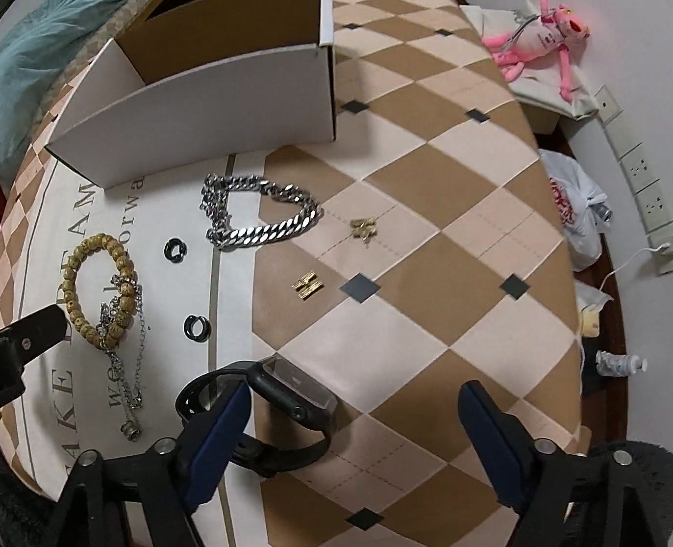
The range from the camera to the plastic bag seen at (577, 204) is 17.0 inches.
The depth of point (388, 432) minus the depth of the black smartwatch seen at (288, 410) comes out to 1.0 inches.
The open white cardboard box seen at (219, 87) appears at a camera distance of 4.6 inches.
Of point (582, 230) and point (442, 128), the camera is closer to point (442, 128).
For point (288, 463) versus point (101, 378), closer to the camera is point (288, 463).
